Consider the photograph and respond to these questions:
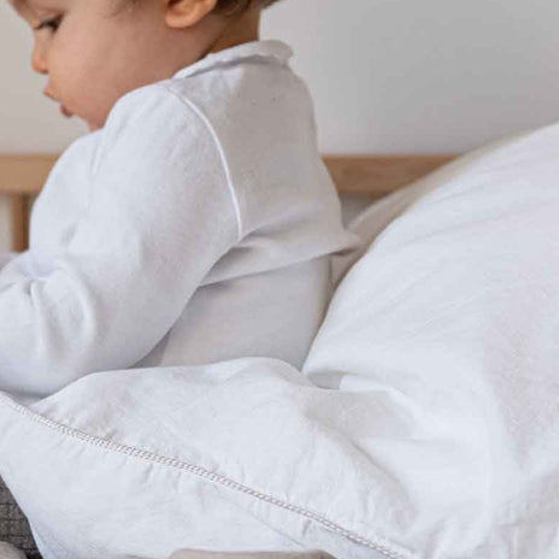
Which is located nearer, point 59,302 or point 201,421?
point 201,421

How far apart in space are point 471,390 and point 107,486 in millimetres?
220

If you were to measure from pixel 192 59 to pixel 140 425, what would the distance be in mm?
373

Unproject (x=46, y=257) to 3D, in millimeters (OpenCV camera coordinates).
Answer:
(-188, -18, 1070)

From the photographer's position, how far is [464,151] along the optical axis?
52.3 inches

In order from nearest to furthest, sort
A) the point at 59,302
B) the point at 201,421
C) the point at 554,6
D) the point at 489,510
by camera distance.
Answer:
1. the point at 489,510
2. the point at 201,421
3. the point at 59,302
4. the point at 554,6

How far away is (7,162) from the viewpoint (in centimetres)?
133

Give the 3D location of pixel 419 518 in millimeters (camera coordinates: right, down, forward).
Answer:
(72, 124, 676)

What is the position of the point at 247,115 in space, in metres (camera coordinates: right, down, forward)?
(-0.02, -0.12, 0.97)

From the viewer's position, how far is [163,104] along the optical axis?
94 cm

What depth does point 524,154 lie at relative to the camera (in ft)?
3.15

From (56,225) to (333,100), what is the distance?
1.28 feet

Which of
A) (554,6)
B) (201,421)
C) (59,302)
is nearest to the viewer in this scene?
(201,421)

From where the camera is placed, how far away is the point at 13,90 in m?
1.38

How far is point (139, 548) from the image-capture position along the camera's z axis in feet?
2.52

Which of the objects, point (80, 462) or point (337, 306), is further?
point (337, 306)

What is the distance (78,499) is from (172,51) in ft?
1.31

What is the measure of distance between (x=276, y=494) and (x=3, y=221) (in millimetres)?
761

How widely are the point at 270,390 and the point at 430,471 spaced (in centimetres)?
12

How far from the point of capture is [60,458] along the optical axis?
30.9 inches

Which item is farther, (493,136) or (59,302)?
(493,136)

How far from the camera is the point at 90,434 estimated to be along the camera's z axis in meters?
0.78

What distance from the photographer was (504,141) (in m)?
1.05
